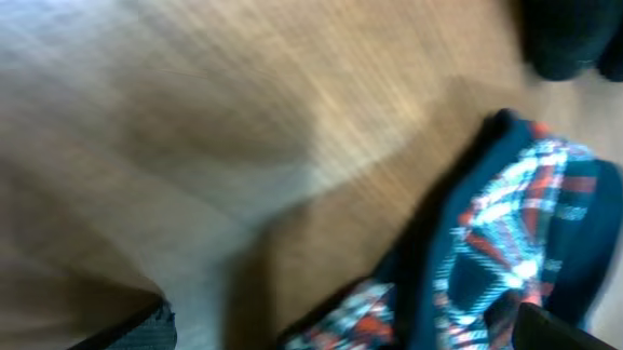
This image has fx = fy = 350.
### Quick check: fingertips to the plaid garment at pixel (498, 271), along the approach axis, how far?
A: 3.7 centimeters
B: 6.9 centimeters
A

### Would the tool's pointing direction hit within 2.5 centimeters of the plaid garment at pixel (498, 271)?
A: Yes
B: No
B

